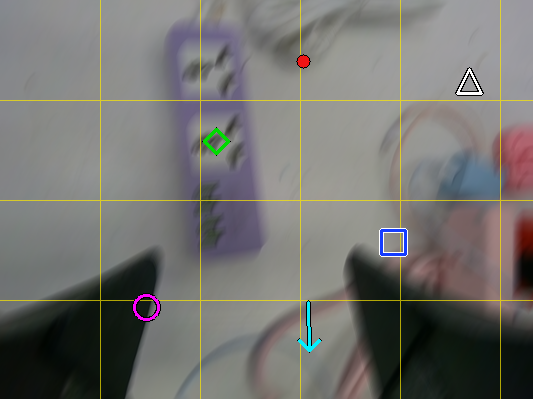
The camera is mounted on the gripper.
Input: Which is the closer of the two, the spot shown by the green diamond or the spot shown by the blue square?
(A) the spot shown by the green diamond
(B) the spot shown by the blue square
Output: (A)
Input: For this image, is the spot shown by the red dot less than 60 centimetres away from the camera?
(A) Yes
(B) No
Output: (A)
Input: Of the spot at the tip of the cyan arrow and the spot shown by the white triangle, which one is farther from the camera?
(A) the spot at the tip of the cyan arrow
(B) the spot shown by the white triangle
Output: (B)
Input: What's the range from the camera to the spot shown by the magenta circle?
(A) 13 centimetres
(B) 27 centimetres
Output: (A)
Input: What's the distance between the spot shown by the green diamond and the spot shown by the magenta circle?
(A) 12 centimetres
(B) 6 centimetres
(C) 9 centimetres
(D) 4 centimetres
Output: (A)
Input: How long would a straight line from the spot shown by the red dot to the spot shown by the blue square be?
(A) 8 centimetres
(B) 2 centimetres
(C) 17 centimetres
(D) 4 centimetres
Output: (C)
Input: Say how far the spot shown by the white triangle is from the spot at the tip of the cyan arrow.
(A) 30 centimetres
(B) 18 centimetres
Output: (A)
